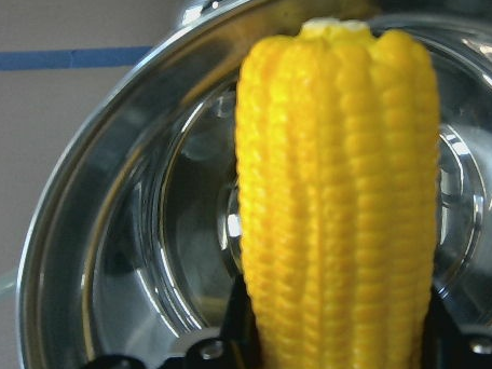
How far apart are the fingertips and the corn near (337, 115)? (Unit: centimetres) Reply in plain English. The Euclidean distance from the gripper fingertips to the corn near (337, 115) is 7 centimetres.
